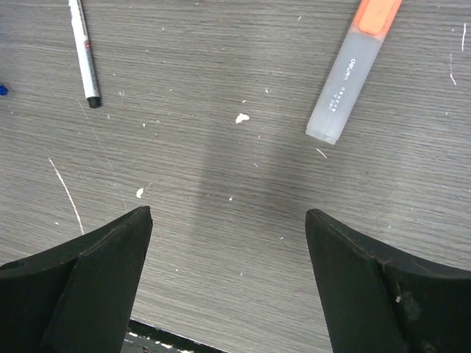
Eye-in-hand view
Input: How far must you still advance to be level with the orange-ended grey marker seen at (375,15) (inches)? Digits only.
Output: 4.5
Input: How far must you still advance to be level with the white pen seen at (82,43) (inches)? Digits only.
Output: 6.2
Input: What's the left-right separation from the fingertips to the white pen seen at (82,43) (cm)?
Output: left: 12.2
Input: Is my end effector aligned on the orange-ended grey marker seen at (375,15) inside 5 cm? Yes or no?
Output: No.
